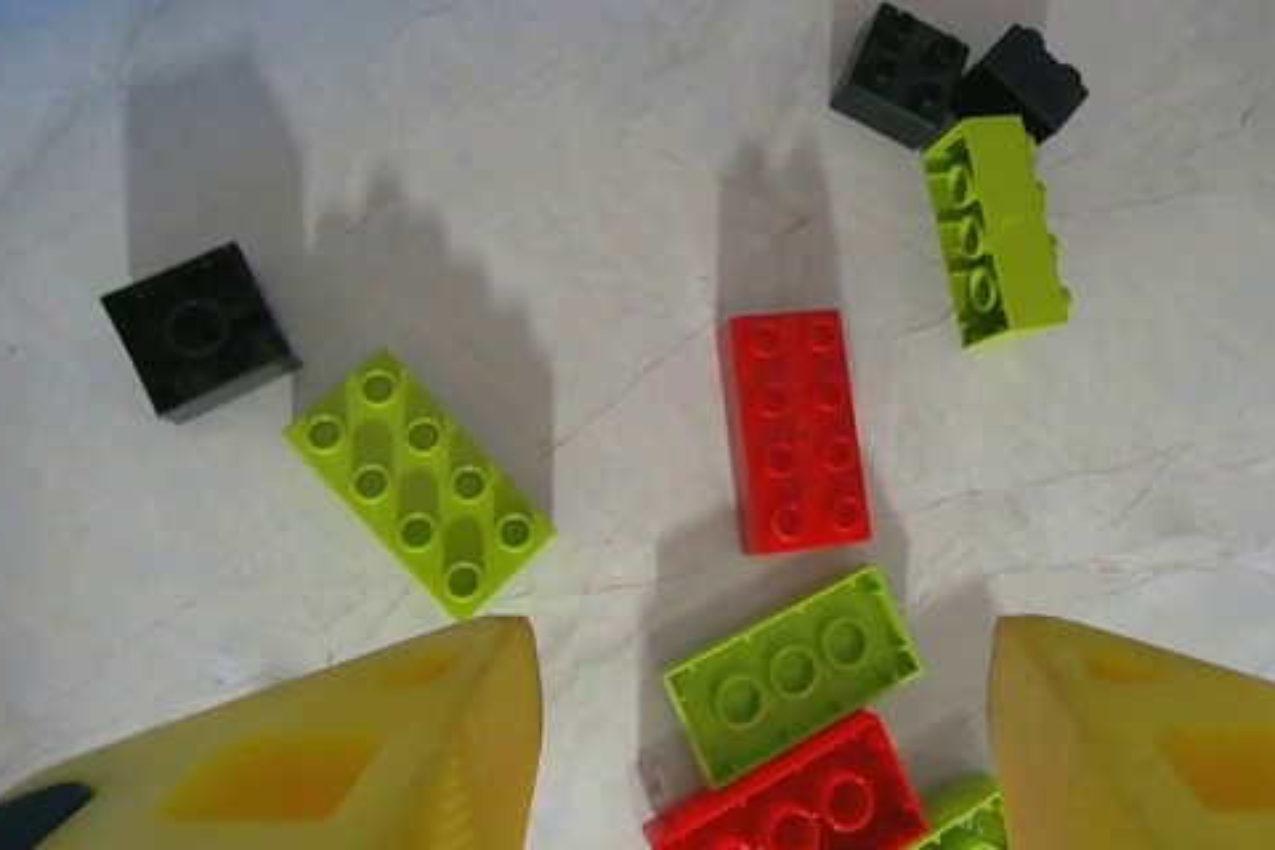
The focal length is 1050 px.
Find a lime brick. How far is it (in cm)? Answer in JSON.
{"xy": [784, 668], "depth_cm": 27.3}
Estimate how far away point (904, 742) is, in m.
0.286
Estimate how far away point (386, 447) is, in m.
0.252
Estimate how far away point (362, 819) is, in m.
0.059
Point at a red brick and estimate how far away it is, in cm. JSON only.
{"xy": [790, 816], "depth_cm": 25.4}
